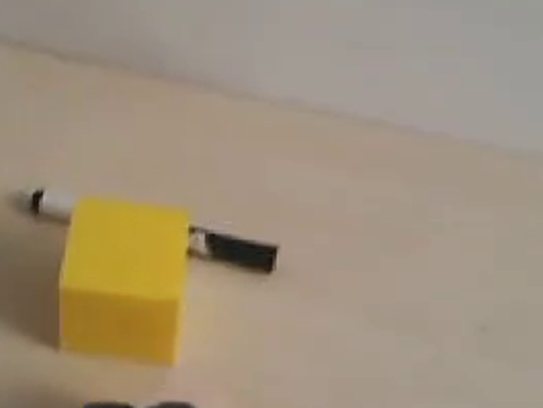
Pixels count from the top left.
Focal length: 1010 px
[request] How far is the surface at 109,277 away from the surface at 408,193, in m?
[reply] about 0.230 metres
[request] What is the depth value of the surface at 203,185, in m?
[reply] about 0.628 metres
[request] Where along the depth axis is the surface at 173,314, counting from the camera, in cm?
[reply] about 49.4 centimetres
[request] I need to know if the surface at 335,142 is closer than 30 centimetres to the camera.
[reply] no
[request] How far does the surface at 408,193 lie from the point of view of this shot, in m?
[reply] about 0.647 metres
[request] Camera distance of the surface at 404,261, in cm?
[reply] about 60.9 centimetres
